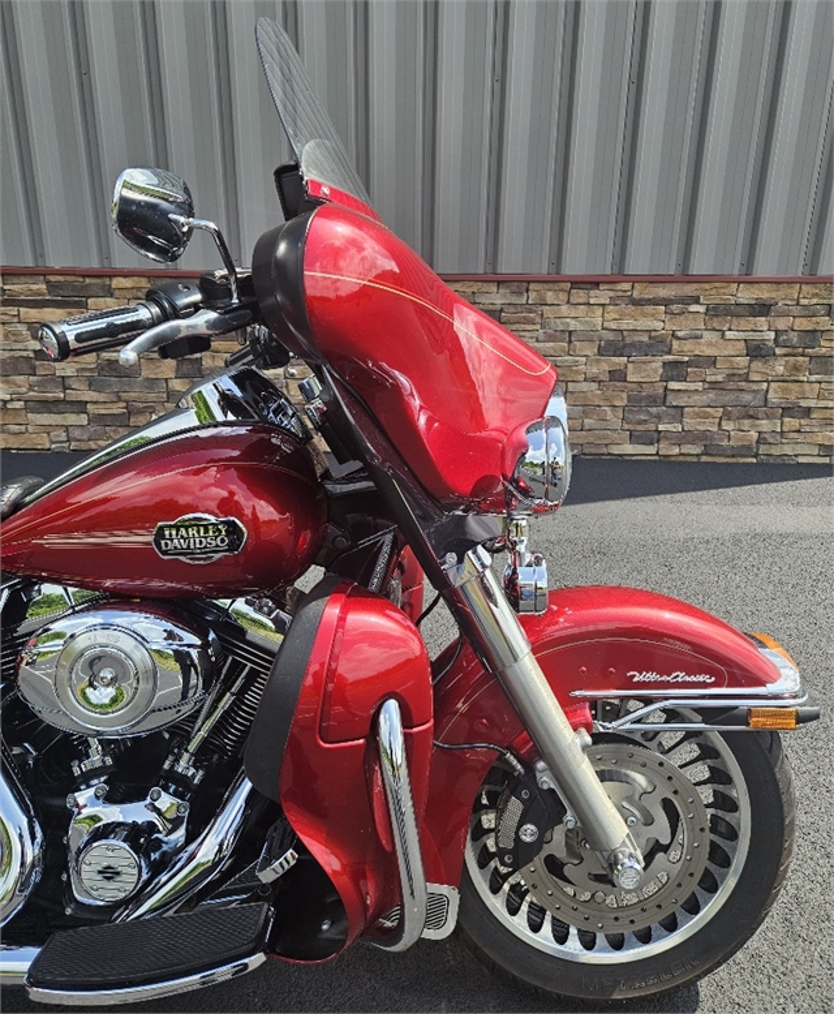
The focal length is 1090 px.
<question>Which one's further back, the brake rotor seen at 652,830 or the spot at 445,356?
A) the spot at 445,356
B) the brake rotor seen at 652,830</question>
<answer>B</answer>
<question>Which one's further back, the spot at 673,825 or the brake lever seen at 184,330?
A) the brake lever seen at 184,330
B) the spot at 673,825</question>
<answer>B</answer>
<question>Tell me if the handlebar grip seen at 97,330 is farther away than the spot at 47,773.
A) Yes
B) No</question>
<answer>B</answer>
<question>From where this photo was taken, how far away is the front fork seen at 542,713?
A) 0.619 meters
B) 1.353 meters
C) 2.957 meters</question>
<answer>B</answer>
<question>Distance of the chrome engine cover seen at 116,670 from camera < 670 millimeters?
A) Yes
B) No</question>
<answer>B</answer>
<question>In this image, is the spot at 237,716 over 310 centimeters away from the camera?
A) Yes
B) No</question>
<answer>B</answer>
